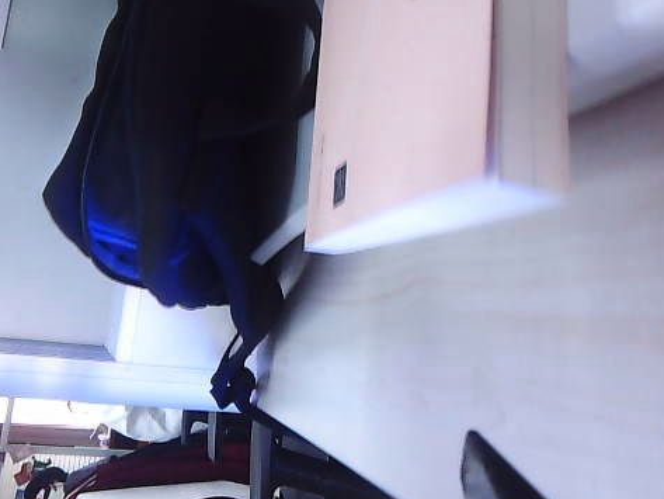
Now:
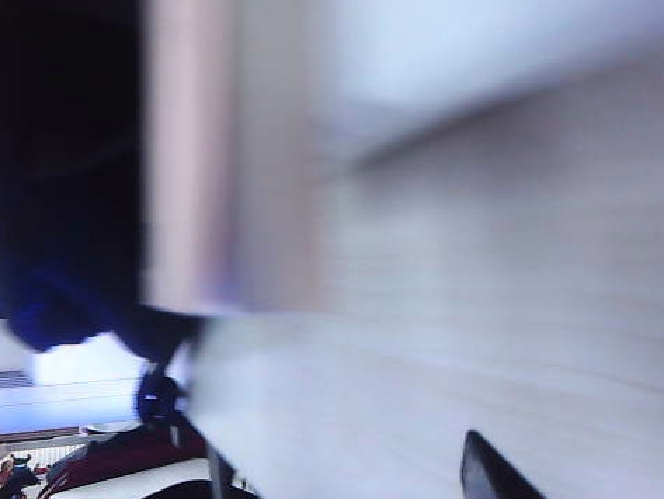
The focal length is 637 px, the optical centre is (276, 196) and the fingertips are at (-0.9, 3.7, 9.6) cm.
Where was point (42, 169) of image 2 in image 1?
[205, 131]
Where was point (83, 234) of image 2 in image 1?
[227, 196]
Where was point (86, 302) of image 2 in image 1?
[221, 260]
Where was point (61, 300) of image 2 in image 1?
[204, 251]
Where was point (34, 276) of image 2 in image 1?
[189, 222]
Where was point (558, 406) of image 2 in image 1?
out of view
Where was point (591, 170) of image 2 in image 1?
out of view
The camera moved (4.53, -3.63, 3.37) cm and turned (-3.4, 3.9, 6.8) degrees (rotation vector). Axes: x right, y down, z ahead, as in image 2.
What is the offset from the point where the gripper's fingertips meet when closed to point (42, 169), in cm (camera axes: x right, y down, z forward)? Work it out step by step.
In image 1: (205, 131)
Lens distortion: small
Without the rotation = (205, 131) rotated by (3.4, -3.9, -6.8) degrees = (150, 103)
Shift in x = 150 - 42 = 108 px
Pixels from centre = 150 - 276 = -126 px
Depth = (focal length * move right - pixels from centre * move ahead) / shift = (637 * 4.53 - (-126) * 3.37) / 108 = (2885.61 - (-424.62)) / 108 = 3310.23 / 108 = 30.7 cm
Right of the camera = (x - centre x) * depth / focal length = (42 - 276) * 30.7 / 637 = -11.3 cm
Down from the camera = (y - centre y) * depth / focal length = (169 - 196) * 30.7 / 637 = -1.3 cm
From the fingertips = (right, down, depth) - fingertips = (-11.3, -1.3, 30.7) - (-0.9, 3.7, 9.6) = (-10.4, -5.0, 21.1) cm
Between the fingers? no
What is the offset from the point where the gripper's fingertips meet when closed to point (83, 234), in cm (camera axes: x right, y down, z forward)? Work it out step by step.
In image 1: (227, 196)
Lens distortion: small
Without the rotation = (227, 196) rotated by (3.4, -3.9, -6.8) degrees = (181, 167)
Shift in x = 181 - 83 = 98 px
Pixels from centre = 181 - 276 = -95 px
Depth = (focal length * move right - pixels from centre * move ahead) / shift = (637 * 4.53 - (-95) * 3.37) / 98 = (2885.61 - (-320.15)) / 98 = 3205.76 / 98 = 32.7 cm
Right of the camera = (x - centre x) * depth / focal length = (83 - 276) * 32.7 / 637 = -9.9 cm
Down from the camera = (y - centre y) * depth / focal length = (234 - 196) * 32.7 / 637 = 2.0 cm
From the fingertips = (right, down, depth) - fingertips = (-9.9, 2.0, 32.7) - (-0.9, 3.7, 9.6) = (-9.0, -1.7, 23.1) cm
Between the fingers? no
